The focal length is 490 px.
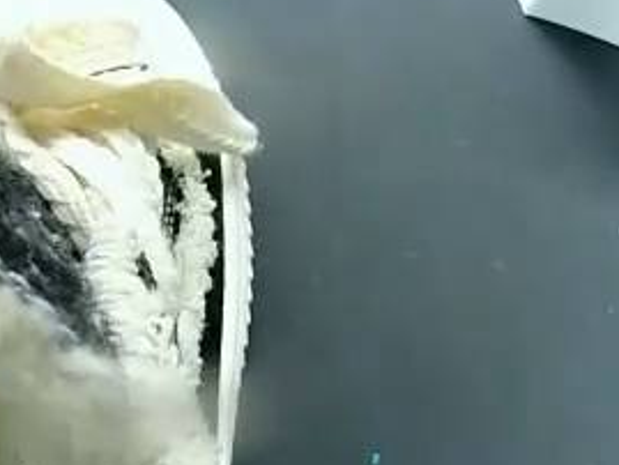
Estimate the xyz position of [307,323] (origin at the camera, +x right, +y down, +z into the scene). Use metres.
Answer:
(-0.001, 0.027, 0.147)

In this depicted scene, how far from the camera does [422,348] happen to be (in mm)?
153

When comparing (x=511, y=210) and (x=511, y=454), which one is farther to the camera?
(x=511, y=210)

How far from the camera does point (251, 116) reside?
6.31 inches

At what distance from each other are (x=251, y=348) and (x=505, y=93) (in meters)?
0.146

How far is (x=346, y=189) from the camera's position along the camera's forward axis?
6.32 inches

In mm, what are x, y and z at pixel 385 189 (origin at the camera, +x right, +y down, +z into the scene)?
(26, -15, 164)

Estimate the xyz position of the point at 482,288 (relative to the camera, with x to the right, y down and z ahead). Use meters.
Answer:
(0.061, 0.017, 0.163)

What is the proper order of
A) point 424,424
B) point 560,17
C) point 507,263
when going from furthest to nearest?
point 560,17, point 507,263, point 424,424

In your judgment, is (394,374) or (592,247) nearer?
(394,374)

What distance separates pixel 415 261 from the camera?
16.0cm

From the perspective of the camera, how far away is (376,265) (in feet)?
0.512

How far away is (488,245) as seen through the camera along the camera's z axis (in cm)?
16.7

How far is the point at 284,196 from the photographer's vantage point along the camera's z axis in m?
0.155

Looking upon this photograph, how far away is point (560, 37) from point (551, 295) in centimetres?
13.2

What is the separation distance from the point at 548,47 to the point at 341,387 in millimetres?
186

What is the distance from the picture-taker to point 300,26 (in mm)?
174

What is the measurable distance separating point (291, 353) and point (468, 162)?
0.096m

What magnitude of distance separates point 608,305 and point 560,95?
0.301 ft

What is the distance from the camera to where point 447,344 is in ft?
0.509

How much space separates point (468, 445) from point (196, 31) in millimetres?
173

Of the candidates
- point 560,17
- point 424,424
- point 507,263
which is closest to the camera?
point 424,424
